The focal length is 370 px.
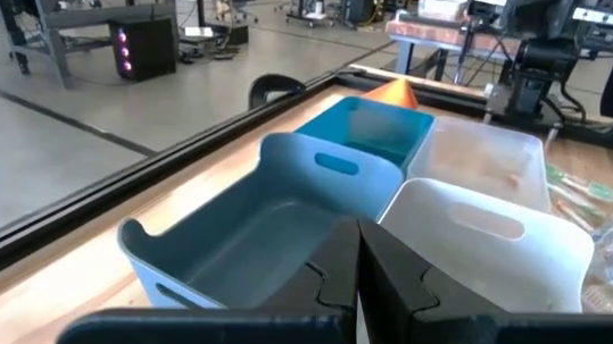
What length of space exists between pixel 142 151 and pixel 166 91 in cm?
107.7

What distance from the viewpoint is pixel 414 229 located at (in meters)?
0.318

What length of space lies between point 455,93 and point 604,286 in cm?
53.3

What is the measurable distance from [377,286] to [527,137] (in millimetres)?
445

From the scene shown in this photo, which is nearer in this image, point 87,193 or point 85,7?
point 87,193

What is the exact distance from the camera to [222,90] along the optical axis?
3255mm

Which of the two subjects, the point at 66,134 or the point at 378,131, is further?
the point at 66,134

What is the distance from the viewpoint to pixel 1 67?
3.313 metres

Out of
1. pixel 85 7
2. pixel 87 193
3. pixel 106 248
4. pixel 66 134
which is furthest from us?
pixel 85 7

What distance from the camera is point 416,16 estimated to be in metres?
1.817

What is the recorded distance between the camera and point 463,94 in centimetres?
74.0

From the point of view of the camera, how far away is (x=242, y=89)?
332.4cm

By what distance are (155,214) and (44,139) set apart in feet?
7.846

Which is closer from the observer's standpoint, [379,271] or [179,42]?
[379,271]

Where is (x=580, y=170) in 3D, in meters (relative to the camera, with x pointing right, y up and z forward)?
(0.395, 0.002, 0.507)

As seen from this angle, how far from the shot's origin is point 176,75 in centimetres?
352.7

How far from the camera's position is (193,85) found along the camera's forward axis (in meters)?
3.320

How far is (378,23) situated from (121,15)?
13.666 feet

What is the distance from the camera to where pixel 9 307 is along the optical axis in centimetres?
27.4

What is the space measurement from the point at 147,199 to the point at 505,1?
0.498 m

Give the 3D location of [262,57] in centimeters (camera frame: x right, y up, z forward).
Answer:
(-50.1, 131.0, 424.5)

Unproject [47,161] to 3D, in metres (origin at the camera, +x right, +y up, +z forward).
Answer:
(-1.415, 0.056, 2.065)

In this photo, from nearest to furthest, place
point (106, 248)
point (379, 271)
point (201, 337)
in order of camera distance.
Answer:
point (201, 337)
point (379, 271)
point (106, 248)
